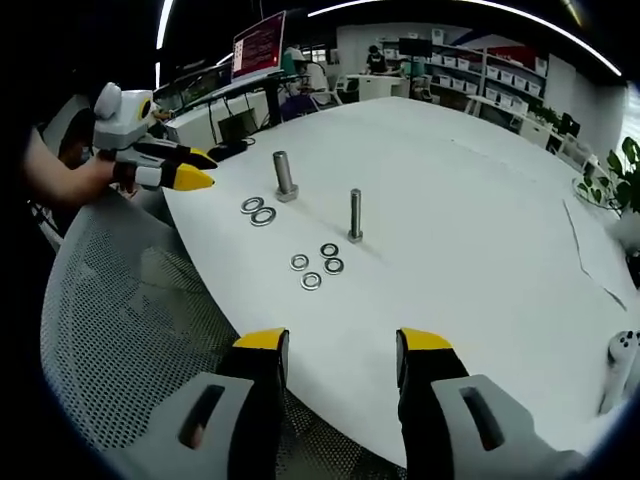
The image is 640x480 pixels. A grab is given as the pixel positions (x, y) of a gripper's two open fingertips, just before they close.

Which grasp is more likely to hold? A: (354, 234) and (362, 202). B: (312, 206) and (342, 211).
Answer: A

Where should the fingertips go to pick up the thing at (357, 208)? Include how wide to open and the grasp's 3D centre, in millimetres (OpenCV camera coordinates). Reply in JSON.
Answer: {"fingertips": [[340, 214], [372, 220]], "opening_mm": 33, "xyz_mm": [22, -21, 208]}

